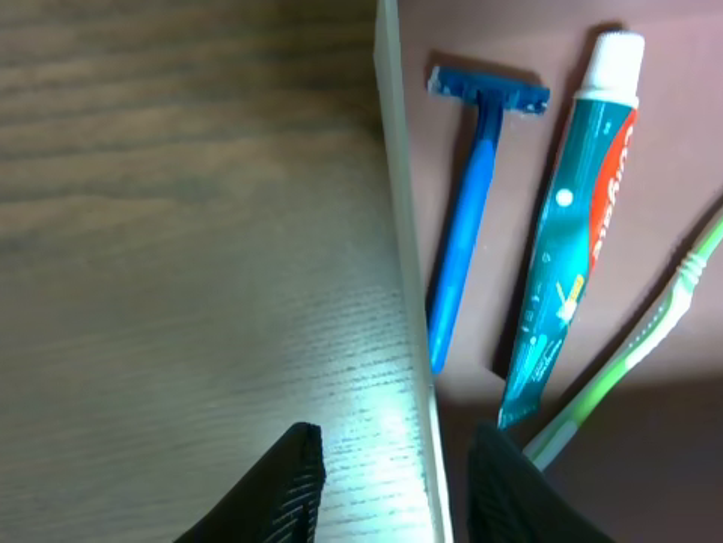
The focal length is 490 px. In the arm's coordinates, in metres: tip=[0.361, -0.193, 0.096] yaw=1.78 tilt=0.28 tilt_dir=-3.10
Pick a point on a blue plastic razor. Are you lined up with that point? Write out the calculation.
Blue plastic razor: pixel (461, 240)
Where the gripper would land: (368, 308)
Offset right in the image ≈ 0.035 m
Offset up in the image ≈ 0.028 m
Image right, in the arm's axes = (cos(yaw), sin(yaw)) = (cos(1.78), sin(1.78)) = (-0.208, 0.978)
Image up, in the arm's axes = (-sin(yaw), cos(yaw)) = (-0.978, -0.208)
Move = offset right · image right + offset up · image up = 0.035 · (-0.208, 0.978) + 0.028 · (-0.978, -0.208) = (-0.035, 0.028) m
New position = tip + move = (0.361, -0.193) + (-0.035, 0.028) = (0.326, -0.165) m
Distance to move = √((-0.035)² + 0.028²) = 0.045 m
Lined up (within 0.02 m)? 0.045 ≥ 0.02, so no
